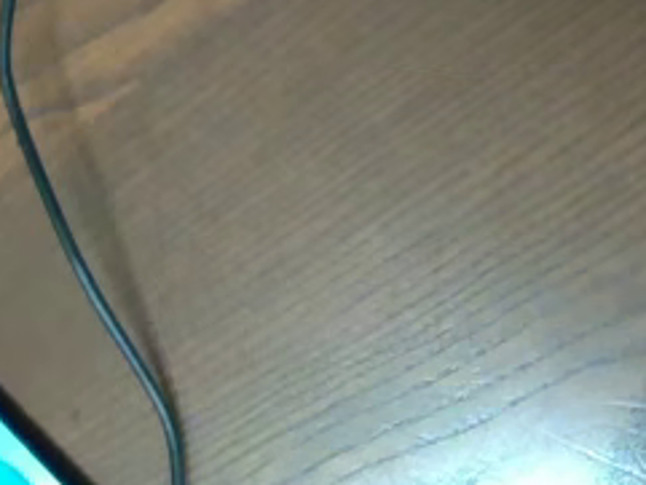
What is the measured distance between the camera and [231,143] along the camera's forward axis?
1.017 feet

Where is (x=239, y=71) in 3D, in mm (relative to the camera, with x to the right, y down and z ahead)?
(-30, -61, 308)

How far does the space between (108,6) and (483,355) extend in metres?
0.184

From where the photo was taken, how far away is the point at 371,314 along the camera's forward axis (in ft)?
1.002

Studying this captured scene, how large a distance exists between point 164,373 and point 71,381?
0.124 feet

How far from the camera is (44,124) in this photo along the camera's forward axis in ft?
1.058

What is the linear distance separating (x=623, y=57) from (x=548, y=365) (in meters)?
0.104

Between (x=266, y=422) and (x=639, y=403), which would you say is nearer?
(x=639, y=403)

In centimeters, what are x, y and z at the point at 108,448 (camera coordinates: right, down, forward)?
(-8.1, 7.7, 32.6)

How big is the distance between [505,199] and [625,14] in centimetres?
7.1

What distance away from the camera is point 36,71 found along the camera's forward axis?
322 mm

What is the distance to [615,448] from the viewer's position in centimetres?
29.4

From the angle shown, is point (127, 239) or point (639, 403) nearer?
point (639, 403)

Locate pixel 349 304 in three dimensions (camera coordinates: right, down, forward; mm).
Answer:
(9, 21, 307)

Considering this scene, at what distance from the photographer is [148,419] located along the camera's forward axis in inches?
12.69

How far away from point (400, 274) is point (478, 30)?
8.7 centimetres

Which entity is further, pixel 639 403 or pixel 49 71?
pixel 49 71

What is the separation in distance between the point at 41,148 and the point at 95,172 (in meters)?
0.024

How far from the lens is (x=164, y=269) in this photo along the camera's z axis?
1.042 feet

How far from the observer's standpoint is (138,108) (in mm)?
315

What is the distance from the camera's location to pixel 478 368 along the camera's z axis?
0.300m
